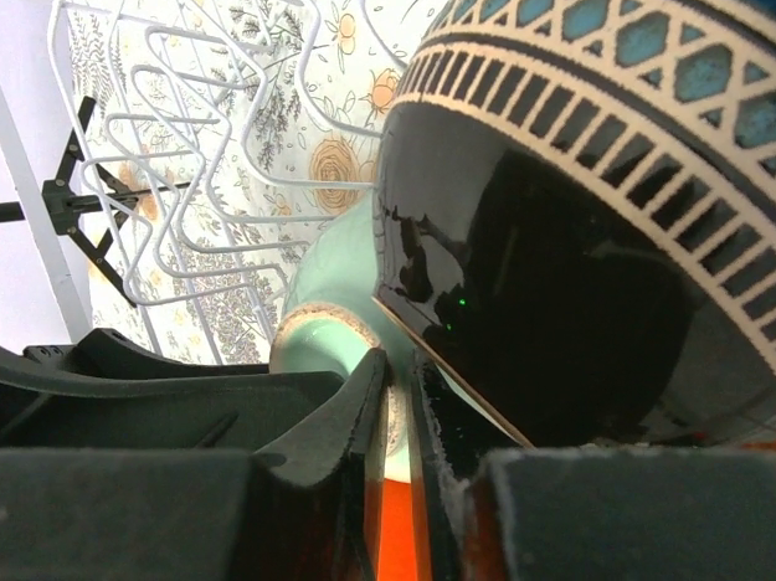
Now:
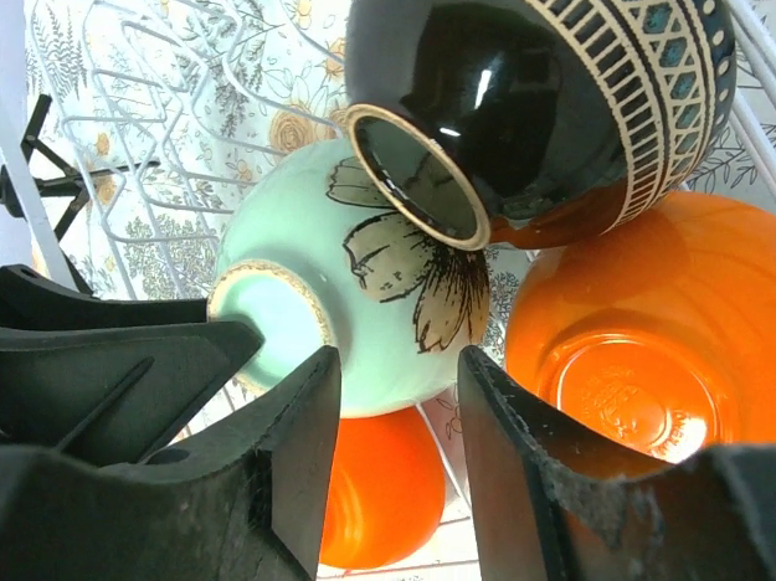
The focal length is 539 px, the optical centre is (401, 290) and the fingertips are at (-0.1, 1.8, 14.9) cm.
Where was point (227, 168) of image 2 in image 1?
[265, 200]
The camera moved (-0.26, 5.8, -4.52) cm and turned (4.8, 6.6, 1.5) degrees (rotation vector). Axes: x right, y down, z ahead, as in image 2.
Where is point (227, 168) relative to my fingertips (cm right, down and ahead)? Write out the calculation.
In image 1: (265, 200)
Lens distortion: small
With the camera's turn undone = (265, 200) rotated by (-4.8, -6.6, -1.5) degrees = (197, 248)
Parallax in y = 248 - 168 = 80 px
Pixels from centre = 248 - 290 = -42 px
Depth = (focal length × move down - pixels from centre × move ahead) / parallax = (539 × 5.8 - (-42) × (-4.52)) / 80 = (3126.2 - 189.84) / 80 = 2936.36 / 80 = 36.7 cm
Right of the camera = (x - centre x) × depth / focal length = (227 - 401) × 36.7 / 539 = -11.8 cm
Down from the camera = (y - centre y) × depth / focal length = (168 - 290) × 36.7 / 539 = -8.3 cm
Offset = (right, down, depth) - fingertips = (-11.8, -8.3, 36.7) - (-0.1, 1.8, 14.9) = (-11.7, -10.1, 21.8) cm
Is that point where the fingertips would close? no
